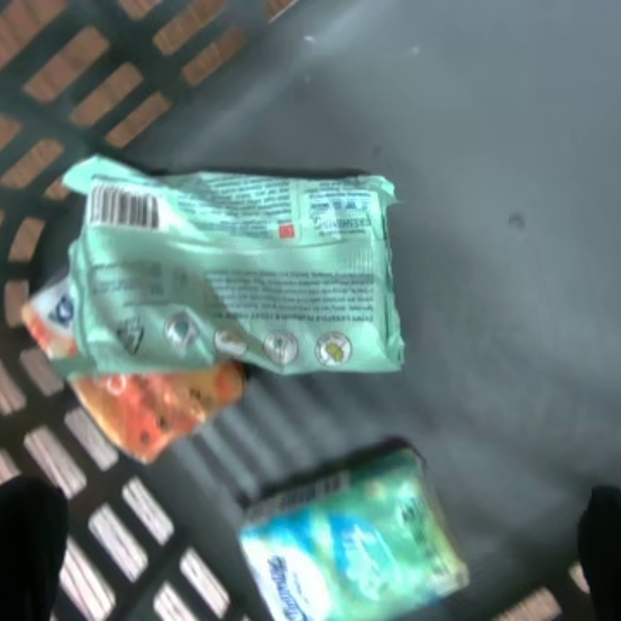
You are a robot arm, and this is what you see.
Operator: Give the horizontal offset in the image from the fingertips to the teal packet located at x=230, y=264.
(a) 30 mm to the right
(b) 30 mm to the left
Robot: (b)
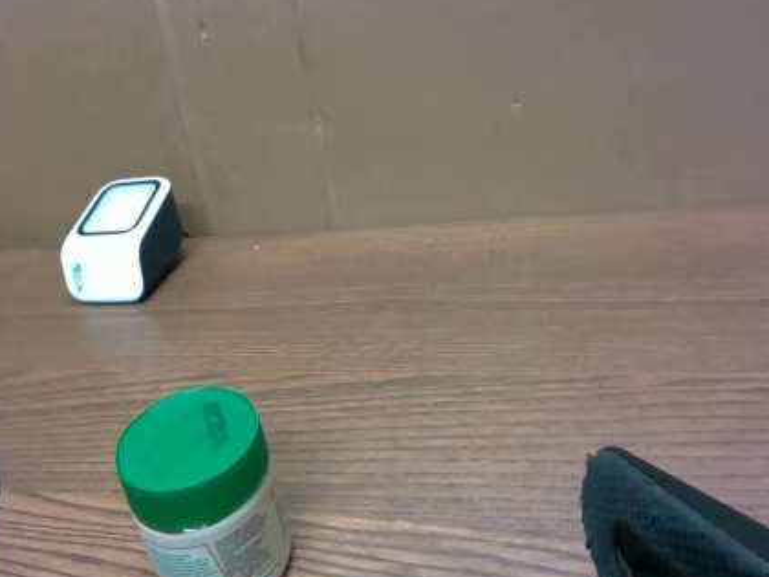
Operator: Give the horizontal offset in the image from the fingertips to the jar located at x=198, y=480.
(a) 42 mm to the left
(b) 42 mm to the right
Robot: (a)
